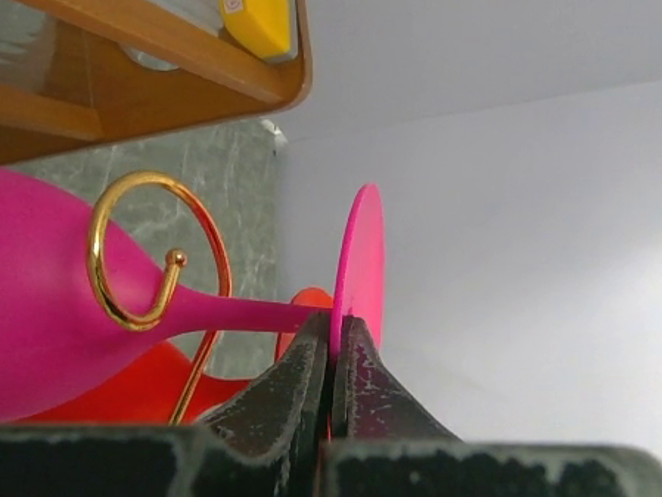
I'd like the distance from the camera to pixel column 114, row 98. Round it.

39 cm

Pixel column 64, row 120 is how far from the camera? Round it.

36 cm

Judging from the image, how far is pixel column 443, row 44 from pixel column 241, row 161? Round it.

34 cm

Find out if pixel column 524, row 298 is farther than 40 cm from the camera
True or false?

True

